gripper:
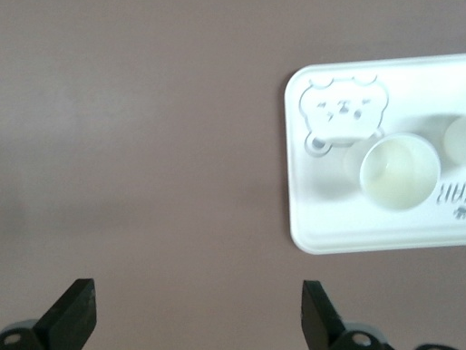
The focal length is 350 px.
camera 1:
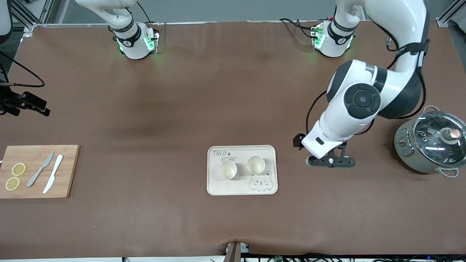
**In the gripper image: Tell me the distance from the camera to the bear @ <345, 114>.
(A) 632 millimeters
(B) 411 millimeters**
B

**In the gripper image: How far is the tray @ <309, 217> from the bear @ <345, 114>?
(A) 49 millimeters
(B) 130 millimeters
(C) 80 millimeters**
B

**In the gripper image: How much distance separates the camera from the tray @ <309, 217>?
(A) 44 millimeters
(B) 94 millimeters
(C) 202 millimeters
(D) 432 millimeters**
D

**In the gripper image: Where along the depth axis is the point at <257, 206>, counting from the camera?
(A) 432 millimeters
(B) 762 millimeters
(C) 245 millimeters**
A

